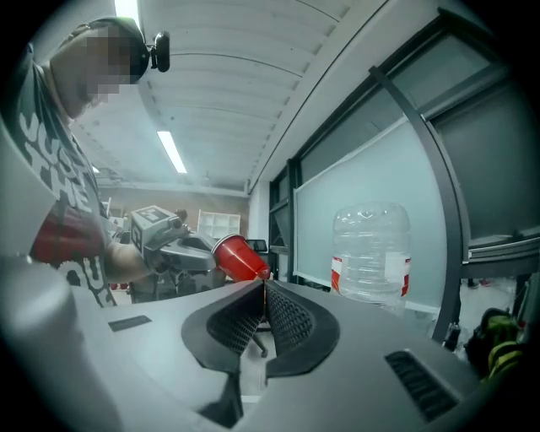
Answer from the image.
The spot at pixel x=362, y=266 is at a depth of 26 centimeters.
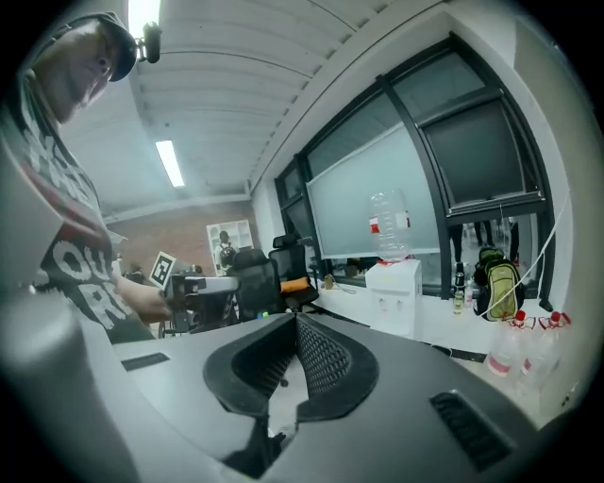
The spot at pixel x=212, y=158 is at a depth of 207 centimeters.
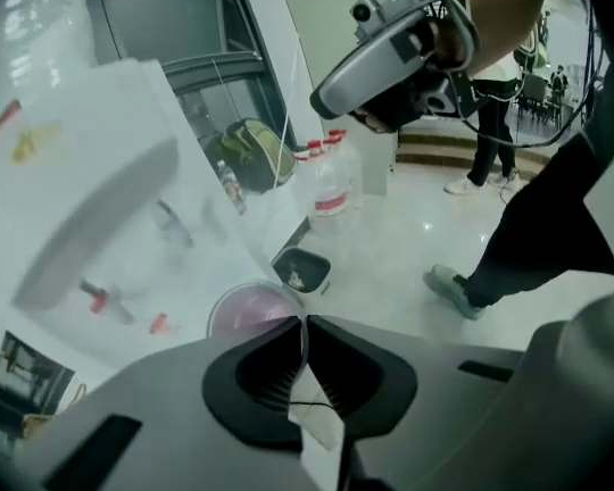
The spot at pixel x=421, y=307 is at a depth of 62 centimeters.
